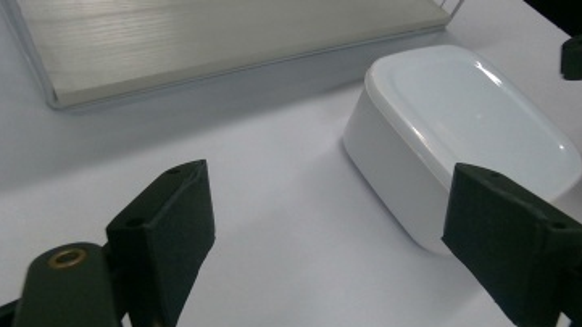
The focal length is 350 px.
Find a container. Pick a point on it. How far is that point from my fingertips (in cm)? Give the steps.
Where the fingertips would meet: at (321, 178), depth ≈ 10.8 cm
Container: at (442, 115), depth ≈ 20.2 cm
Forward = object depth − fingertip depth = 20.2 − 10.8 = 9.4 cm
Right of the fingertips ≈ 7.4 cm
Down from the fingertips ≈ -4.1 cm
Distance = √(forward² + right² + down²) = √(9.4² + 7.4² + (-4.1)²) = 12.6 cm
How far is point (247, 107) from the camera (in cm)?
25.0
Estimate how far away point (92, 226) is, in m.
0.175
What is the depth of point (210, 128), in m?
0.230
